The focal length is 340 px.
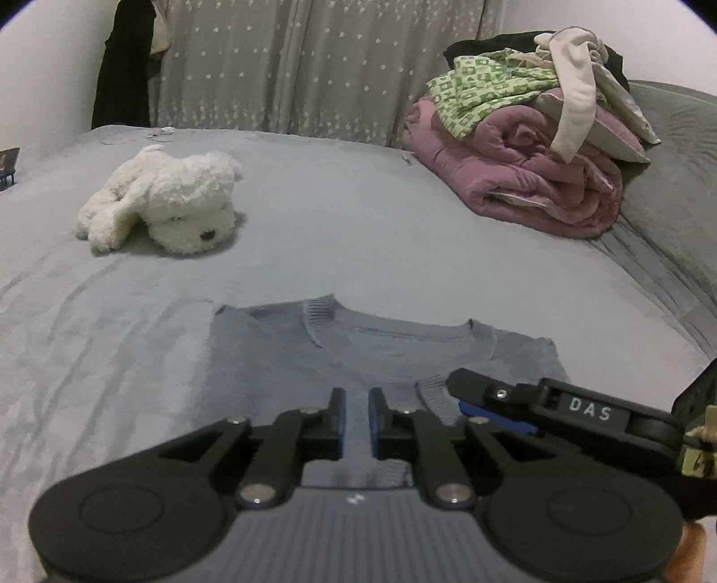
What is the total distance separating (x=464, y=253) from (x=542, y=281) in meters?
0.14

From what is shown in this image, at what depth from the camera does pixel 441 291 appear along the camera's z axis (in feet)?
1.29

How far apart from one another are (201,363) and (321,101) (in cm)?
204.9

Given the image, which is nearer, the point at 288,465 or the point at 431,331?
the point at 288,465

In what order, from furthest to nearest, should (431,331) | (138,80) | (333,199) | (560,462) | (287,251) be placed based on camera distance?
(138,80) > (333,199) > (287,251) > (431,331) > (560,462)

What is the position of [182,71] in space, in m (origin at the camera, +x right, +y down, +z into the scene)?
(-1.105, -1.541, 1.479)

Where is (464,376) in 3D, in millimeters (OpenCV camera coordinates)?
(64, 37, 186)

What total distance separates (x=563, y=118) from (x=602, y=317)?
1.475ft

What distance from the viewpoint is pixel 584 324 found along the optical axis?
1.322ft

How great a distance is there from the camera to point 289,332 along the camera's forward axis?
0.934ft

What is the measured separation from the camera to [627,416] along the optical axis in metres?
0.10

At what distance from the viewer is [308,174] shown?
70.4 cm

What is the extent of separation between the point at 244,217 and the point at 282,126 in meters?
1.71

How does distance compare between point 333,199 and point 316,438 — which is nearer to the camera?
point 316,438

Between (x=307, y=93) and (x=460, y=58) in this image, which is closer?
(x=460, y=58)

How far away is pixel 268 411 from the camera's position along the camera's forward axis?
0.22m

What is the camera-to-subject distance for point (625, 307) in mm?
480

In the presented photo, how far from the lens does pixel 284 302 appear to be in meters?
0.30

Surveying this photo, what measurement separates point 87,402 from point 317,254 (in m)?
0.31

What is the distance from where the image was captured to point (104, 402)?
0.19m

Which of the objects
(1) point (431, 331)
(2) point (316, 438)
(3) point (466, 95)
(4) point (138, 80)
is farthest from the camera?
(4) point (138, 80)

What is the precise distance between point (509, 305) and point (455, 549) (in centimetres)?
40.2

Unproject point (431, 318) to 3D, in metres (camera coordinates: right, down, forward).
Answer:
(0.079, 0.005, 0.346)
